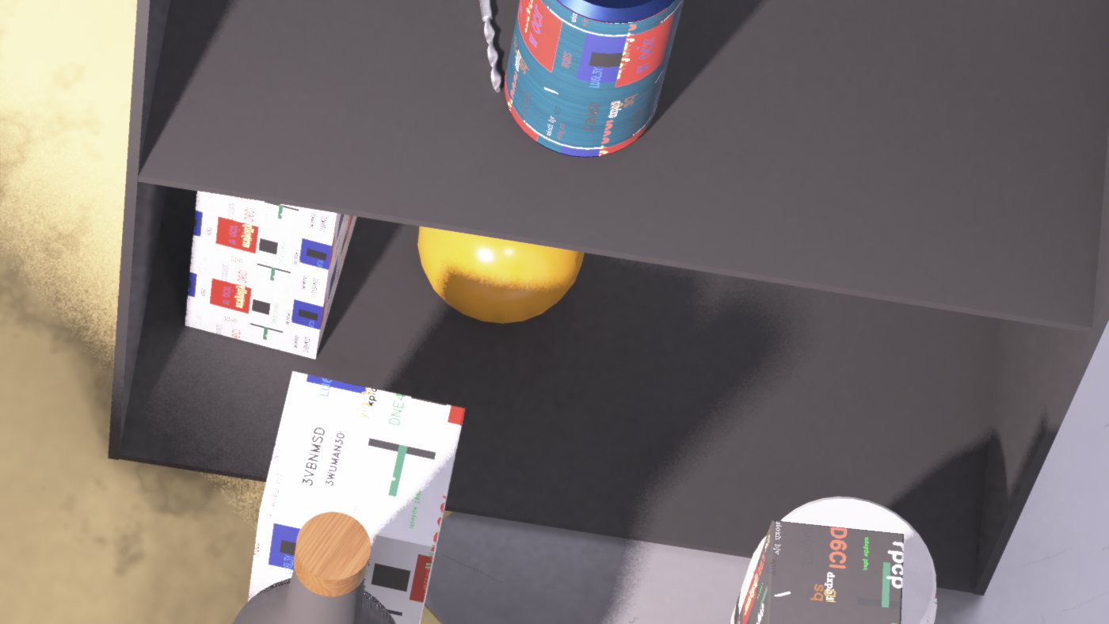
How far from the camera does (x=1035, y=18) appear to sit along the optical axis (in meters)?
2.182

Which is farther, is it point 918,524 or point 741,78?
point 918,524

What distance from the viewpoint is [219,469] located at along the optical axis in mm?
2345

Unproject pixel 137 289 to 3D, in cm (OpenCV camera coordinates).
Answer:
(-18.8, -1.0, 226.3)

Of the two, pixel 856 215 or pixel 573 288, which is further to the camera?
pixel 573 288

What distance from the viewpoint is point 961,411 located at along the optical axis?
7.875ft

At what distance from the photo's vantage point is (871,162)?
214.1cm

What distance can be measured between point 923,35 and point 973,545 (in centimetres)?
30.5

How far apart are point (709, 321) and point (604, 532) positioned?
0.124 m

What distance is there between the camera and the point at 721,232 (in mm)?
2117

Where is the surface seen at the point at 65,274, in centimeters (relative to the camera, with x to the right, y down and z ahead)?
(-23.4, -1.8, 239.1)

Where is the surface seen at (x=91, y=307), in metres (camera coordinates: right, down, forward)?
(-0.220, -0.002, 2.385)

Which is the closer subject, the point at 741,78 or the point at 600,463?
the point at 741,78

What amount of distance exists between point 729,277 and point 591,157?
305 mm

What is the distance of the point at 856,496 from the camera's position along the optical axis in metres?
2.374

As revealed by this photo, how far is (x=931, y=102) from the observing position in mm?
2157

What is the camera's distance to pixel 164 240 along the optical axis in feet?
7.862

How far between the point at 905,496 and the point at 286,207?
0.341m

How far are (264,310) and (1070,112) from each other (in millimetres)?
410

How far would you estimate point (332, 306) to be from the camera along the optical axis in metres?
2.390
